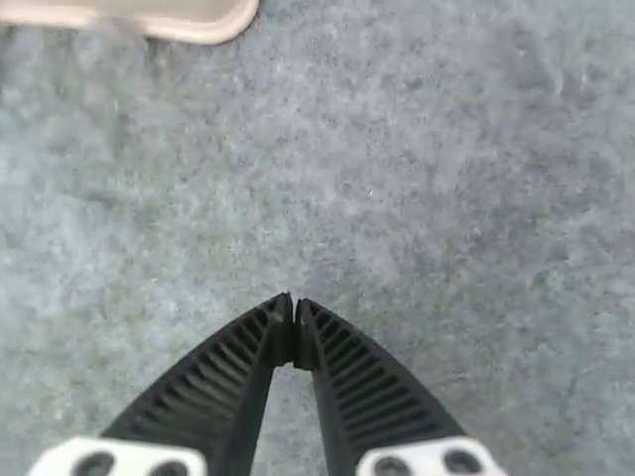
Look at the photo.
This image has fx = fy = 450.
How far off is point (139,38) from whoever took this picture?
Roughly 16.3 cm.
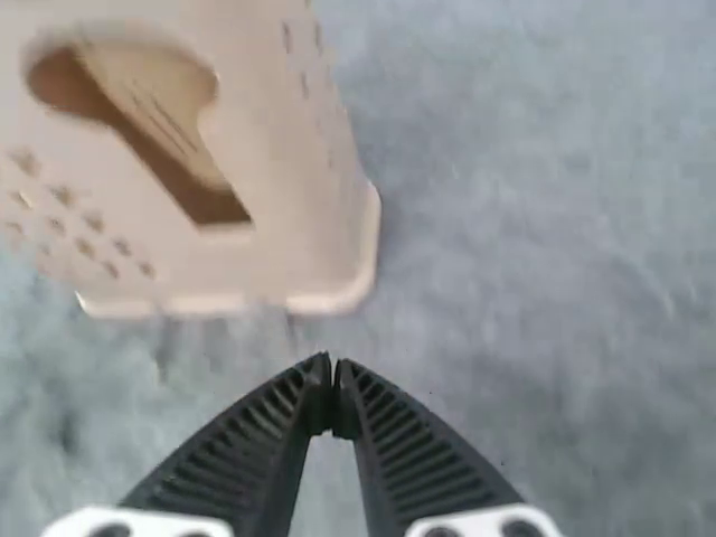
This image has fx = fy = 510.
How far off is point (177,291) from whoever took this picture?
Roughly 21.6 cm.
